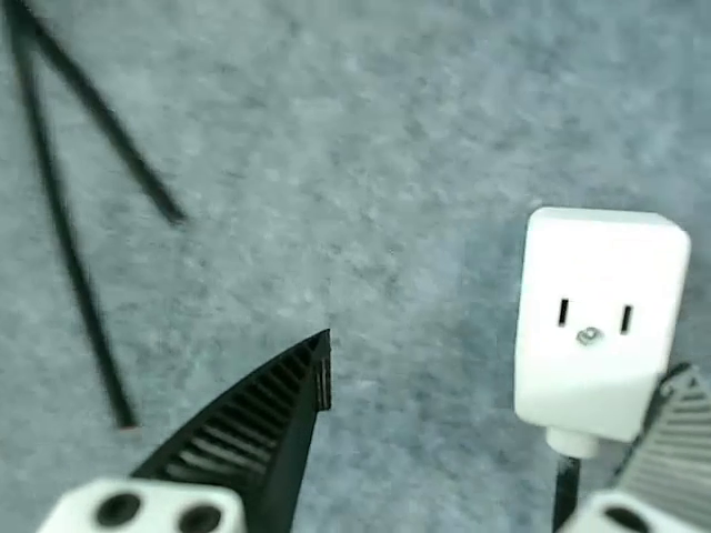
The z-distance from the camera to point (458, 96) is 4.5 in.
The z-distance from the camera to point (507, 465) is 5.5 in.
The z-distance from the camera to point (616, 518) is 2.7 in.
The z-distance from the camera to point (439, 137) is 4.6 in.
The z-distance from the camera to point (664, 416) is 3.6 in.
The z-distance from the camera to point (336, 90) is 4.7 in.
